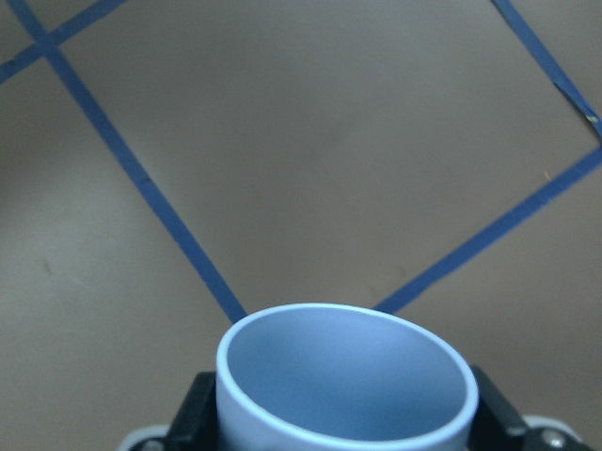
what's the real distance the spot at pixel (123, 55) to the spot at pixel (246, 271)
I need it in m. Roughly is fine.
0.15 m

Is the spot at pixel (22, 277) nearer than 0.5 m to the camera or not? Yes or no?
yes

From the camera's point of view, is the spot at pixel (420, 158) more than 0.6 m away? Yes or no?
no

Could you estimate how far the spot at pixel (371, 18) is from the camera (m)? Roughly is fine.
0.26 m

Looking at this photo, what's the depth of the spot at pixel (142, 120) (m)? Roughly is fine.
0.26 m

